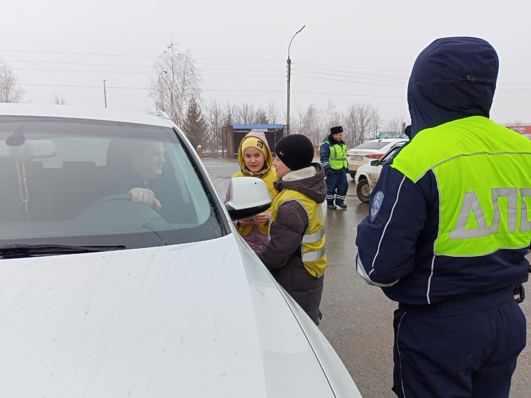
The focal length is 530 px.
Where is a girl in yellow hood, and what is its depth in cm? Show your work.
Position in the image: (262, 170)
Opposite edges: (255, 251), (256, 132)
Size in pixels = √((256 - 255)² + (251 - 132)²) = 119 px
Real size ≈ 79.8 cm
Depth = focal length × real size / size in pixels = 530 × 79.8 / 119 = 355.4 cm
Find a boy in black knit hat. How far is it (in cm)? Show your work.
Position in the image: (297, 225)
Opposite edges: (294, 134), (316, 323)
Size in pixels = √((316 - 294)² + (323 - 134)²) = 190 px
Real size ≈ 110.8 cm
Depth = focal length × real size / size in pixels = 530 × 110.8 / 190 = 309.1 cm
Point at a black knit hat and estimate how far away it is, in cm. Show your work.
Position in the image: (295, 151)
Opposite edges: (276, 142), (312, 159)
Size in pixels = √((312 - 276)² + (159 - 142)²) = 40 px
Real size ≈ 23.4 cm
Depth = focal length × real size / size in pixels = 530 × 23.4 / 40 = 310.1 cm
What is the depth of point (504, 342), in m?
2.33
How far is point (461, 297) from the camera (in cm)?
232.8
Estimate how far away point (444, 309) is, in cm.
234.0
